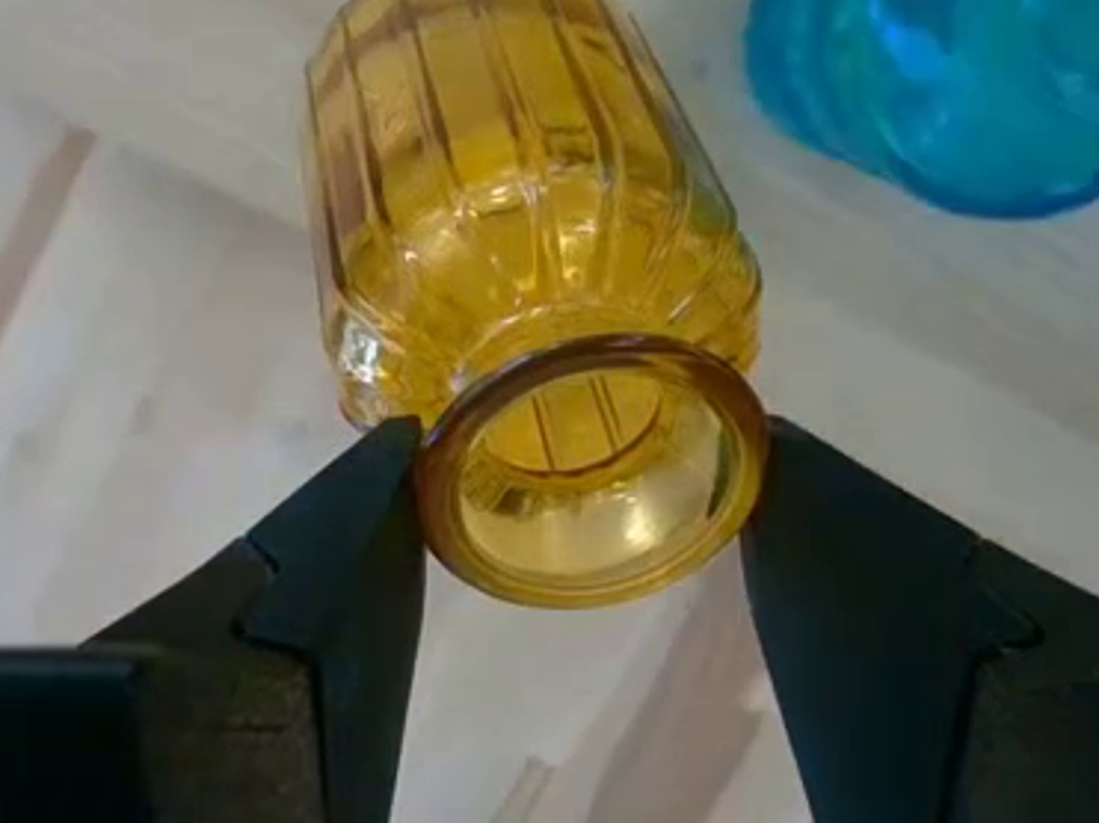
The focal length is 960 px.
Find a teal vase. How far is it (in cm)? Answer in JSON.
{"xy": [999, 22], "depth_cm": 14.9}
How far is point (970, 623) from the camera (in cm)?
6.3
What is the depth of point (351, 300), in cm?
11.2
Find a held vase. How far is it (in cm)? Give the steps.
Pixel: (516, 143)
Edges: (320, 300), (750, 250)
Size in pixels = sqrt((750 - 320)^2 + (300 - 250)^2) = 433 px
Physical size ≈ 5.2 cm
Distance = focal length * physical size / size in pixels = 960 * 5.2 / 433 = 11.5 cm
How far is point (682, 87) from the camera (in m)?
0.237
